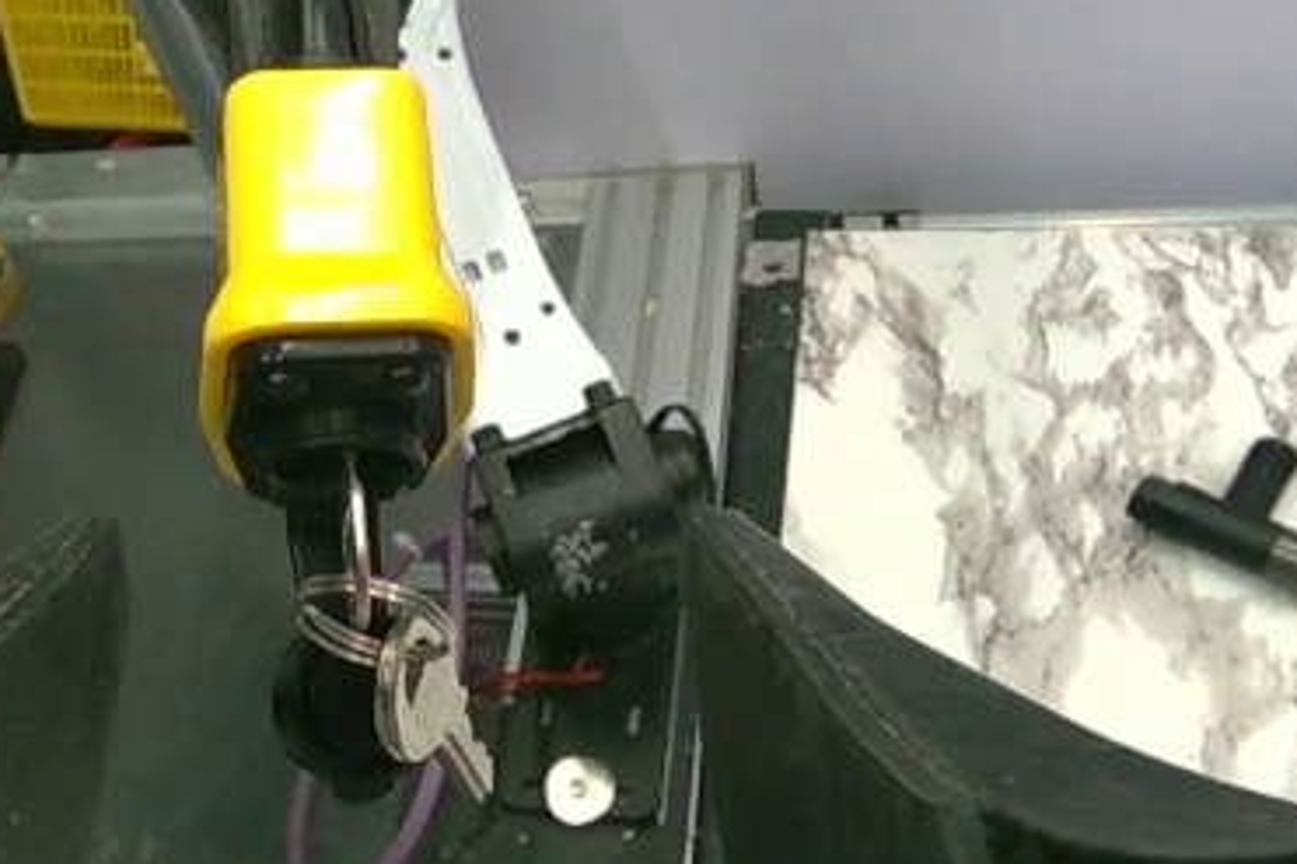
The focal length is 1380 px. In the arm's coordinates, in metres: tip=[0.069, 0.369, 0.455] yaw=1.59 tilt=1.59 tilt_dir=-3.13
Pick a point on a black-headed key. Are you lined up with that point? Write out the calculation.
Black-headed key: at (347, 508)
Spot straight below the gripper: (448, 631)
Offset right in the image ≈ -0.008 m
Offset up in the image ≈ 0.007 m
Image right, in the arm's axes = (cos(yaw), sin(yaw)) = (cos(1.59), sin(1.59)) = (-0.019, 1.000)
Image up, in the arm's axes = (-sin(yaw), cos(yaw)) = (-1.000, -0.019)
Move = offset right * image right + offset up * image up = -0.008 * (-0.019, 1.000) + 0.007 * (-1.000, -0.019) = (-0.007, -0.008) m
New position = tip + move = (0.069, 0.369) + (-0.007, -0.008) = (0.062, 0.361) m
Length of the move = sqrt((-0.007)^2 + (-0.008)^2) = 0.011 m
Lined up (within 0.02 m)? 0.011 < 0.02, so yes
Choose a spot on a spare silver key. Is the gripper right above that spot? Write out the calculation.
Spare silver key: at (428, 697)
Spot straight below the gripper: (448, 631)
Offset right in the image ≈ -0.005 m
Offset up in the image ≈ -0.002 m
Image right, in the arm's axes = (cos(yaw), sin(yaw)) = (cos(1.59), sin(1.59)) = (-0.019, 1.000)
Image up, in the arm's axes = (-sin(yaw), cos(yaw)) = (-1.000, -0.019)
Move = offset right * image right + offset up * image up = -0.005 * (-0.019, 1.000) + (-0.002) * (-1.000, -0.019) = (0.002, -0.005) m
New position = tip + move = (0.069, 0.369) + (0.002, -0.005) = (0.071, 0.364) m
Length of the move = sqrt(0.002^2 + (-0.005)^2) = 0.005 m
Lined up (within 0.02 m)? 0.005 < 0.02, so yes
